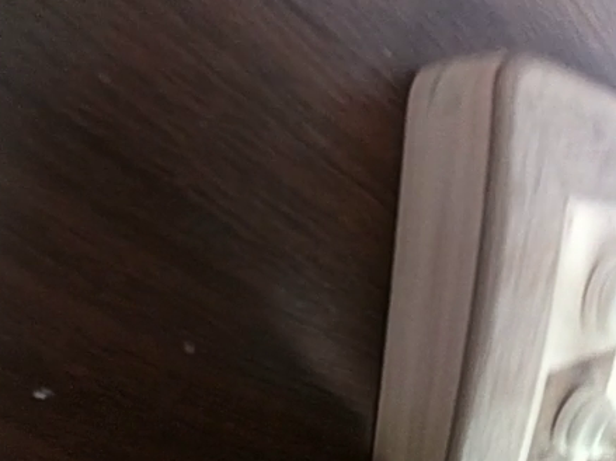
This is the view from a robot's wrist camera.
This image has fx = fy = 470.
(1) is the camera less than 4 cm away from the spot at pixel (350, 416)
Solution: No
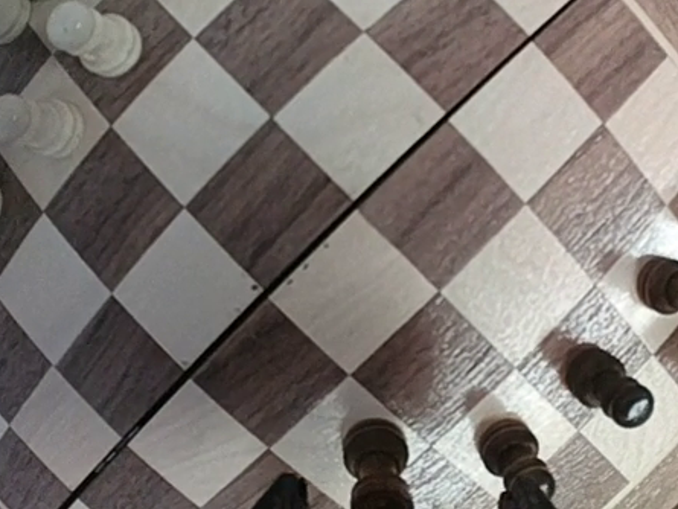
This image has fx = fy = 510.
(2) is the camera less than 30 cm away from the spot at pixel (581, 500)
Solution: Yes
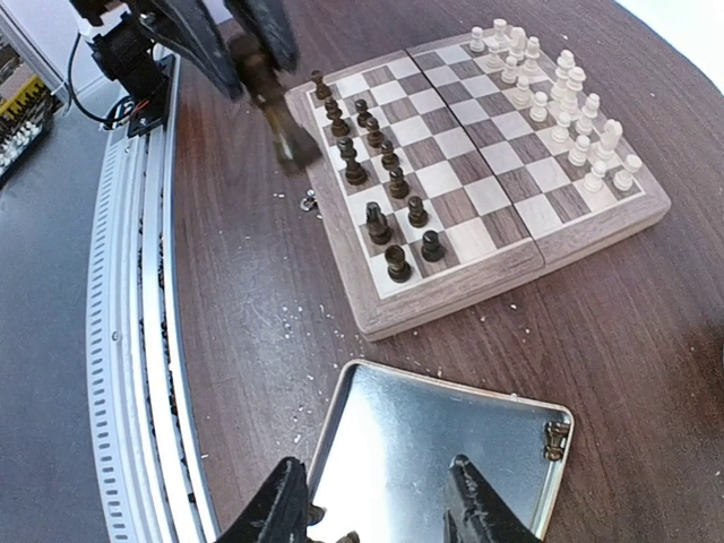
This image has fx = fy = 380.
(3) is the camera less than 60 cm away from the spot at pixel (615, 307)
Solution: Yes
